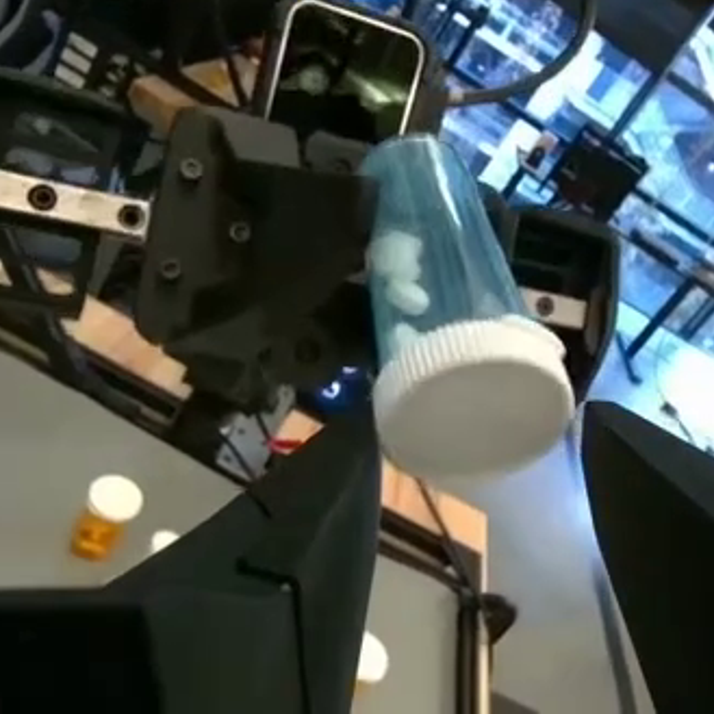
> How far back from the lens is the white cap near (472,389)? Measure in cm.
The camera is 9.1 cm from the white cap near (472,389).
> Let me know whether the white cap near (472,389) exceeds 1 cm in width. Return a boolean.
True
